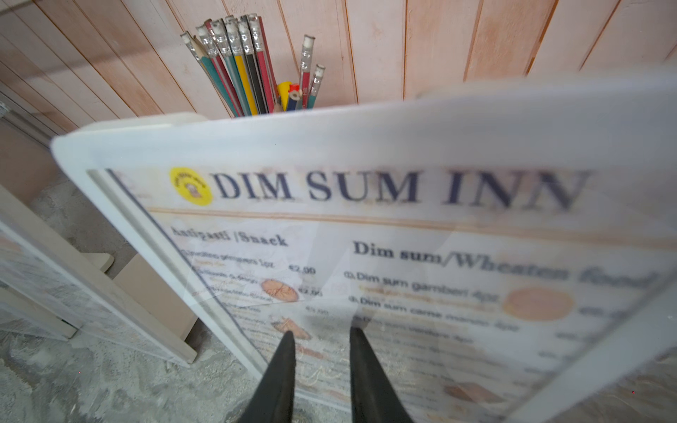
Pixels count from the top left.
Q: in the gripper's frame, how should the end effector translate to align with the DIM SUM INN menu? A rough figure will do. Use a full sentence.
Centering the claw on the DIM SUM INN menu means moving it 4 cm right and 5 cm up.
